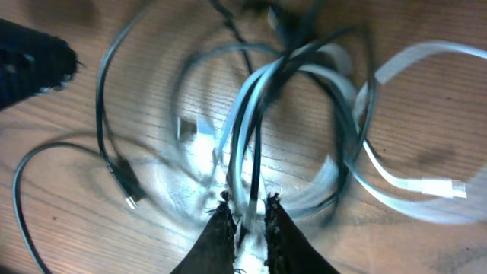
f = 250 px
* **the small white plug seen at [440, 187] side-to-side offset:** right 0.15 m
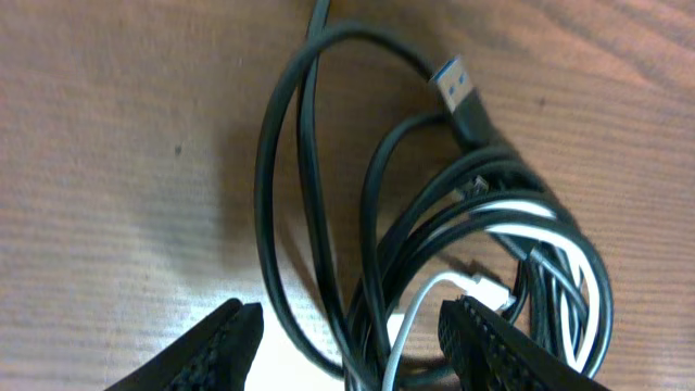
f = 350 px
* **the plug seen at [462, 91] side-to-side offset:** right 0.04 m
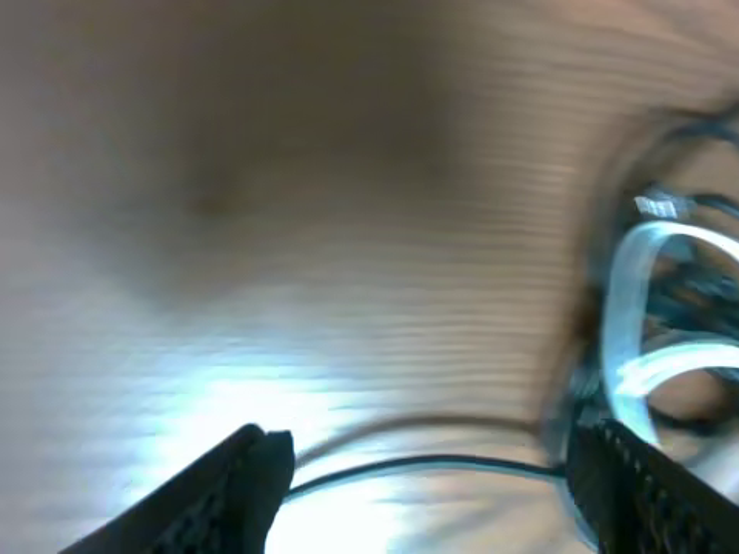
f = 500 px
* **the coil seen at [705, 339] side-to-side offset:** right 0.12 m
